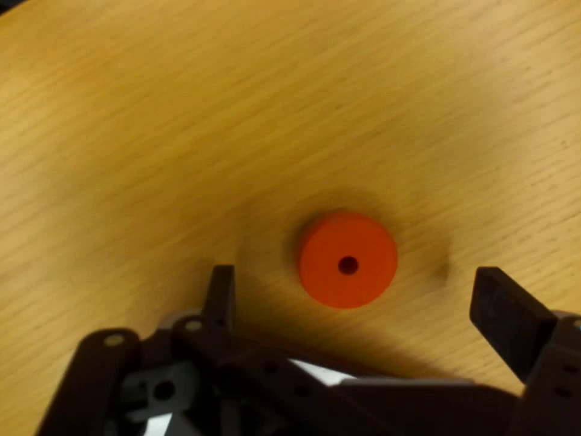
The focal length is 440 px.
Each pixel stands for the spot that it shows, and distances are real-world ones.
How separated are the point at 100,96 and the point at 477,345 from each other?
17.5 cm

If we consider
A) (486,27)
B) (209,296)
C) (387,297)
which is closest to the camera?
(209,296)

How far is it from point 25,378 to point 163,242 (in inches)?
3.23

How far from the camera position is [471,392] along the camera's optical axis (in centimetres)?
9.5

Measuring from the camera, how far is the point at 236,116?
154 mm

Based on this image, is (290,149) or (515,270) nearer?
(290,149)

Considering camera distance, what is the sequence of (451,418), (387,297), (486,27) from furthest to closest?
(387,297) → (486,27) → (451,418)

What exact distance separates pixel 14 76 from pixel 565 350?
0.576 feet

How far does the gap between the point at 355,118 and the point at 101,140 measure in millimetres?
89

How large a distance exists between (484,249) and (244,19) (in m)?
0.123

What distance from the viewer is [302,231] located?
0.549 ft

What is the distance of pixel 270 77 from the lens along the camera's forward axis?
151 mm

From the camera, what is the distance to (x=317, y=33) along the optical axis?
0.149 meters

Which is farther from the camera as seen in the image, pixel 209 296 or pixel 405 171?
pixel 405 171

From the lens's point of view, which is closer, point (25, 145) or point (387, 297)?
point (25, 145)

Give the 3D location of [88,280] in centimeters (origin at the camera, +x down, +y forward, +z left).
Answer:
(2.4, 16.6, 7.7)

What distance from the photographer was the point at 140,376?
0.347ft

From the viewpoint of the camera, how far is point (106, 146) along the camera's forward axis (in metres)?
0.153

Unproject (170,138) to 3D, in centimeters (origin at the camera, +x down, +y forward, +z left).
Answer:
(-2.8, 15.4, 4.2)

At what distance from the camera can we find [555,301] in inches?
7.25

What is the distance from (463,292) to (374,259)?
4.5cm

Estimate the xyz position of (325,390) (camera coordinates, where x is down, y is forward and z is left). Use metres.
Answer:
(0.033, 0.086, -0.007)

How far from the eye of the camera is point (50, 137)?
15.0 cm
